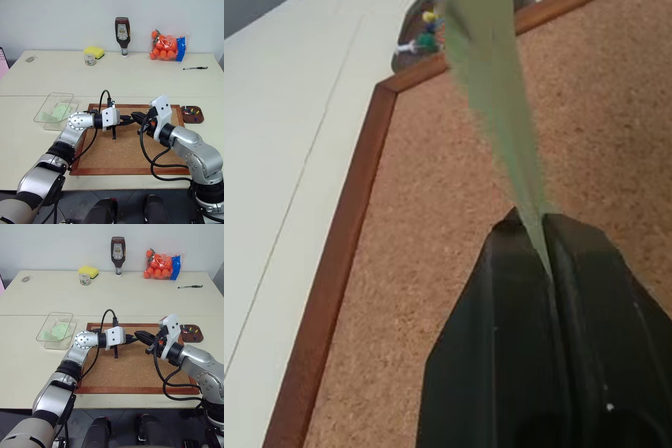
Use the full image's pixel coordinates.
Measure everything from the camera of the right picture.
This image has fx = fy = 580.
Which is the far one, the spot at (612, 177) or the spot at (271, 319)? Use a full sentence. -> Between the spot at (271, 319) and the spot at (612, 177), the one that lies farther from the camera is the spot at (271, 319).
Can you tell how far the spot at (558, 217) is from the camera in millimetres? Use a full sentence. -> As far as I can tell, the spot at (558, 217) is 89 millimetres from the camera.
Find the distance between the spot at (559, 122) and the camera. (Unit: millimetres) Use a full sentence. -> The spot at (559, 122) lies at roughly 207 millimetres from the camera.
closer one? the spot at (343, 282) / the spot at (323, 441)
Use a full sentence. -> Comparing the spot at (343, 282) and the spot at (323, 441), the smaller distance from the camera belongs to the spot at (323, 441).
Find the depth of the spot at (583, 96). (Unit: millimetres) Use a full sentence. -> Along the camera's viewing axis, the spot at (583, 96) is 208 millimetres out.
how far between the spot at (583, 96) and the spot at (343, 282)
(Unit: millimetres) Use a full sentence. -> The Euclidean distance from the spot at (583, 96) to the spot at (343, 282) measures 116 millimetres.
